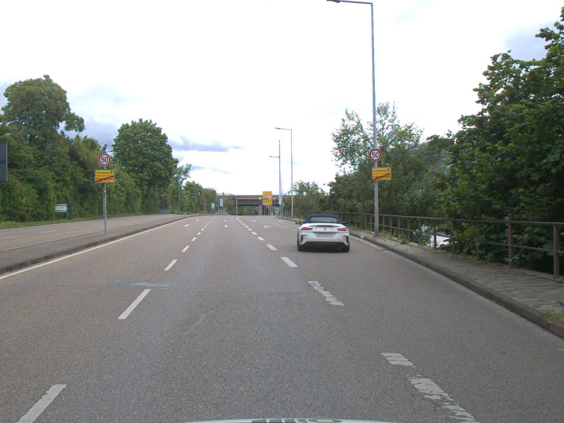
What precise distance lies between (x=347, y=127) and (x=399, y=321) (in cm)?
3138

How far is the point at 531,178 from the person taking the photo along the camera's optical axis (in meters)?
12.9

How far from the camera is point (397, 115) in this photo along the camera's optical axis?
40119 millimetres

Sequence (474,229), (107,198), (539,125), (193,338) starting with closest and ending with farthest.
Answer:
(193,338), (539,125), (474,229), (107,198)

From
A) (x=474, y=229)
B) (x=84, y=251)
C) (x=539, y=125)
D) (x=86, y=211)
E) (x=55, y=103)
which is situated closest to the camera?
(x=539, y=125)

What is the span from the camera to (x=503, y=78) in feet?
43.9

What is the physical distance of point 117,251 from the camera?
19.1 m

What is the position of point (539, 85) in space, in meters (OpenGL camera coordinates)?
(5.91, 2.76, -13.21)

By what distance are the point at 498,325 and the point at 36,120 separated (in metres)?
52.1

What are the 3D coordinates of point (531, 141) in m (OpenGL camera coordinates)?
(5.57, 1.48, -12.83)

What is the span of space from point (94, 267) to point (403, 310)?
8424 millimetres

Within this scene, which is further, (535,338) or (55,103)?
(55,103)

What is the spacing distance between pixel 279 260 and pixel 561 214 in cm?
746

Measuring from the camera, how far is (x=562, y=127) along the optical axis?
12.3m

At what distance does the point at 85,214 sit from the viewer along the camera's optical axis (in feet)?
200

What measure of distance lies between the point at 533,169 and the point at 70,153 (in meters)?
51.0

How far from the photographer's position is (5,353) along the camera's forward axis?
5836mm

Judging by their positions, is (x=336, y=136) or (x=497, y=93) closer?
(x=497, y=93)

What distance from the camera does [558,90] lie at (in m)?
12.9

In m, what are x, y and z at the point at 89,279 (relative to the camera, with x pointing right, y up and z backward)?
(-3.99, -1.34, -11.68)

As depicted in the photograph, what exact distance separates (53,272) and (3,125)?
145 feet

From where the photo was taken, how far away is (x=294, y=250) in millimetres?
20278

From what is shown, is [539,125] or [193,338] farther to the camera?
[539,125]
